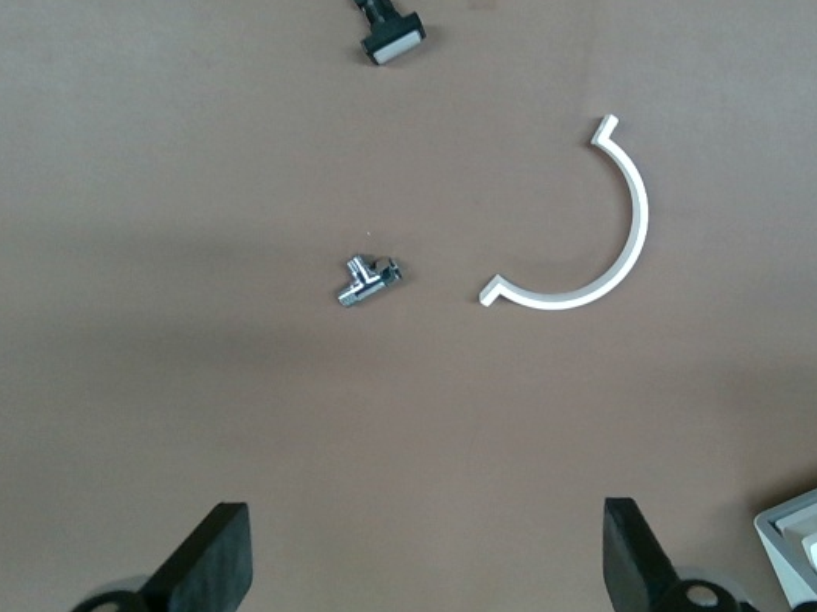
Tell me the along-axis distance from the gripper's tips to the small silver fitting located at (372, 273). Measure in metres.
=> 0.366 m in the pointing direction.
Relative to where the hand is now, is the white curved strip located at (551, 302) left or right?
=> My answer: right.
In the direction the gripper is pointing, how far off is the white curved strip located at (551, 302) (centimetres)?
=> Estimated 37.4 cm.
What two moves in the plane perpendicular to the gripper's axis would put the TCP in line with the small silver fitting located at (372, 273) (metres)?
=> Go 0.074 m left and 0.042 m up.
